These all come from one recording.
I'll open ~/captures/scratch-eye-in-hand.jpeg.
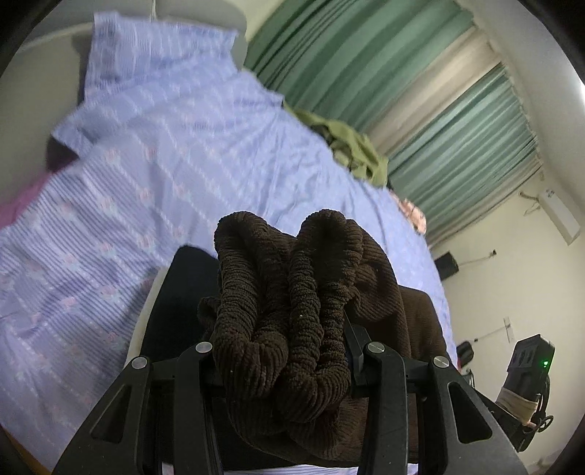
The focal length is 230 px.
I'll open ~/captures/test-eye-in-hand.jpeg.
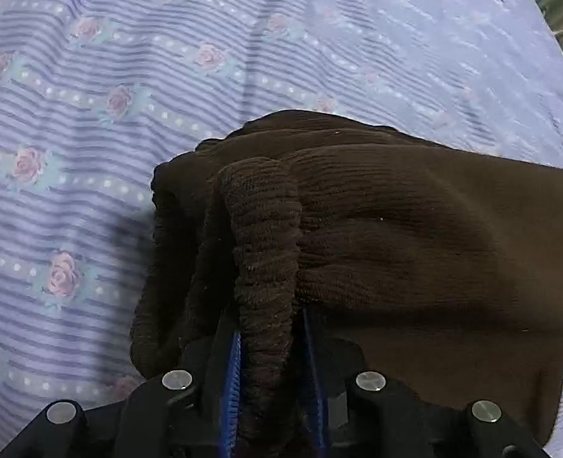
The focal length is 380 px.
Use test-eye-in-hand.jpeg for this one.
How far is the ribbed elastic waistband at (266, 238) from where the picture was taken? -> Maybe 102 mm.
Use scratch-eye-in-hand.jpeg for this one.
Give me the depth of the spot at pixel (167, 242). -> Roughly 323 mm.
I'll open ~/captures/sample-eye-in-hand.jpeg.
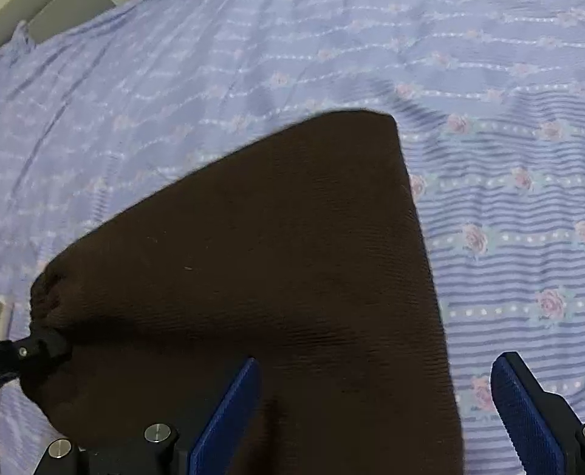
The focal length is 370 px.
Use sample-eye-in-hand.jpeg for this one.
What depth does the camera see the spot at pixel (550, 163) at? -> Estimated at 240 mm.
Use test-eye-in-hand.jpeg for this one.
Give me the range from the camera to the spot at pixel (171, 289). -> Roughly 145 mm from the viewpoint.
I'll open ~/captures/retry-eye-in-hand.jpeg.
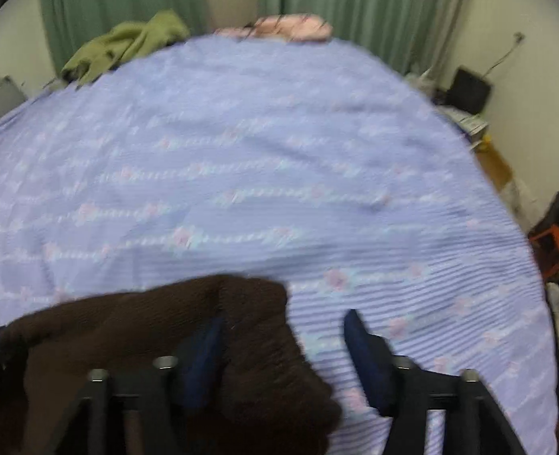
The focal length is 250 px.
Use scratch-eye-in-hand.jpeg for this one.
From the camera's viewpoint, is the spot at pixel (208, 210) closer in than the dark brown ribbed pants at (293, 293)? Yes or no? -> No.
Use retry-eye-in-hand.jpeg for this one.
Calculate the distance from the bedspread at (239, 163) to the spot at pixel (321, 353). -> Best guess: 214 mm.
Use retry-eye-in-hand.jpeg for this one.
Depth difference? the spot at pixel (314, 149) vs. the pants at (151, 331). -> Close to 158 mm.
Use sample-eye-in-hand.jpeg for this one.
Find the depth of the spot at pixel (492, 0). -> About 377 mm.
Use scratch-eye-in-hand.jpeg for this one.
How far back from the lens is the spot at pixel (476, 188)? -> Its depth is about 1980 mm.
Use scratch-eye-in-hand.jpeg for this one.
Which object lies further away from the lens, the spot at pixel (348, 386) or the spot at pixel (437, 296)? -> It would be the spot at pixel (437, 296).
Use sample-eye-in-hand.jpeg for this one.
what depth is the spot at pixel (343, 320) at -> Roughly 161 mm from the viewpoint.
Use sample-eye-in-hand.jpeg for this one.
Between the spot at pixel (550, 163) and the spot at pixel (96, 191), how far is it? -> I'd say 511 mm.
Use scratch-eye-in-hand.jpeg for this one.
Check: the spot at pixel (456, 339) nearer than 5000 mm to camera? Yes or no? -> Yes.
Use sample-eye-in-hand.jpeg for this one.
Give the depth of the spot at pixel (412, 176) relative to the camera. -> It's roughly 278 mm from the lens.
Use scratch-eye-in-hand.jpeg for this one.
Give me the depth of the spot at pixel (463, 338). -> The depth is 1999 mm.
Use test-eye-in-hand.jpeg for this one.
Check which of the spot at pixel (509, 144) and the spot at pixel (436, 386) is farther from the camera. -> The spot at pixel (509, 144), by depth.
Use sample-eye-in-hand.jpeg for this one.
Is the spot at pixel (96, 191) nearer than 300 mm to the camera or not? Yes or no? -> No.
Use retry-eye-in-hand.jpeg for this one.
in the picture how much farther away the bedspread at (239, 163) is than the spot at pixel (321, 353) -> by 106 mm
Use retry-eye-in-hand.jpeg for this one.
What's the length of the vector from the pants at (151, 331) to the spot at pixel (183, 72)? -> Somewhere around 579 mm.
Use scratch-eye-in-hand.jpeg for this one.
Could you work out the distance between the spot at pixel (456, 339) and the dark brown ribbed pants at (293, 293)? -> Looks like 3127 mm.
